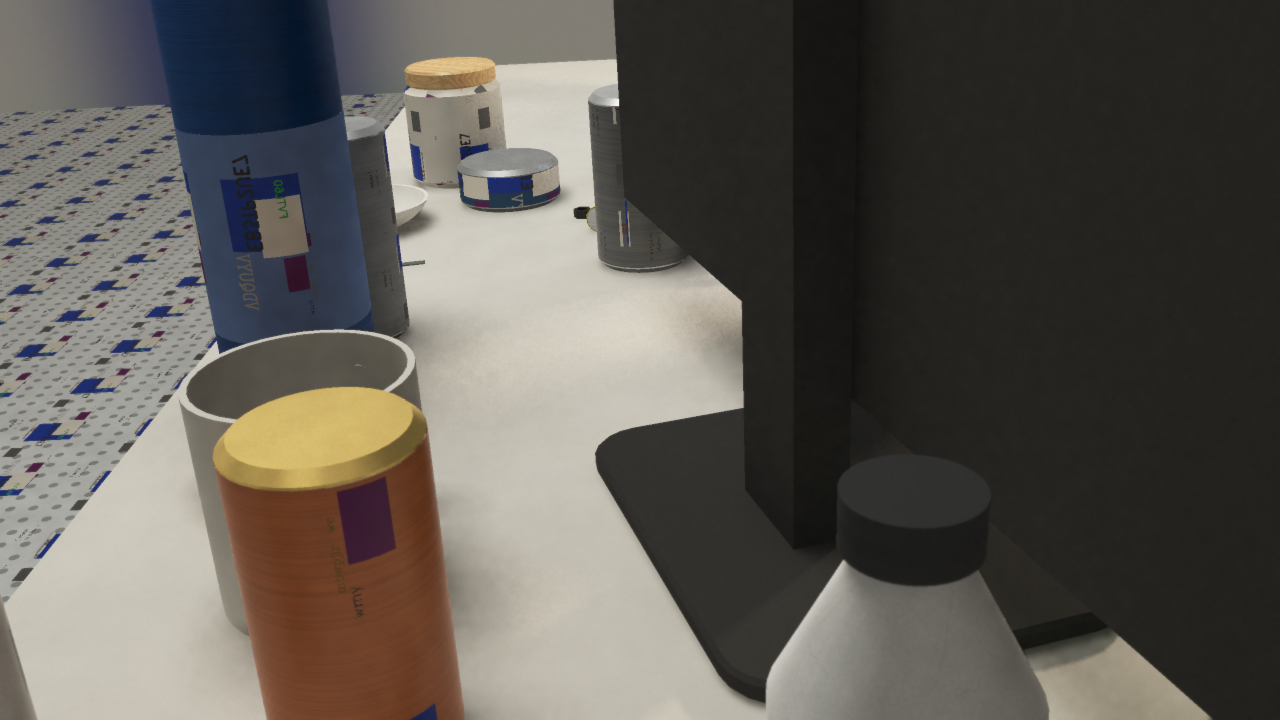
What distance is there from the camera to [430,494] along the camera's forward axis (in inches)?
15.72

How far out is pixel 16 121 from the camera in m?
4.955

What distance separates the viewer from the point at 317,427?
0.393 meters

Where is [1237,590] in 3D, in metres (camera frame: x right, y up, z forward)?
(0.145, -0.056, 0.304)

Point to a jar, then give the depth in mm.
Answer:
(451,115), 1082 mm

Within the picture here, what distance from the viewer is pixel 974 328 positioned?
40.4 cm

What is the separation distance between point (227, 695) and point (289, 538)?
0.129 meters

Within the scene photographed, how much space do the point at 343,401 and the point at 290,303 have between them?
283mm

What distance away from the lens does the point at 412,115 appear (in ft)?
3.598

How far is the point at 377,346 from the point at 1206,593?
339mm

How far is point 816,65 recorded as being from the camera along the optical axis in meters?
0.446

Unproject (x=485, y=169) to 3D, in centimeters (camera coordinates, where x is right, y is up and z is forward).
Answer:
(-12.7, 15.6, 102.9)

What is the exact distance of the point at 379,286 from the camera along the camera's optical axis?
2.509 feet

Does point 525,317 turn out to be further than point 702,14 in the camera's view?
Yes

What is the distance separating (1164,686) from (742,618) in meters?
0.152

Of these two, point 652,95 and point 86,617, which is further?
point 652,95

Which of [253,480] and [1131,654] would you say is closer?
[253,480]

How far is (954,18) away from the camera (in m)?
0.386
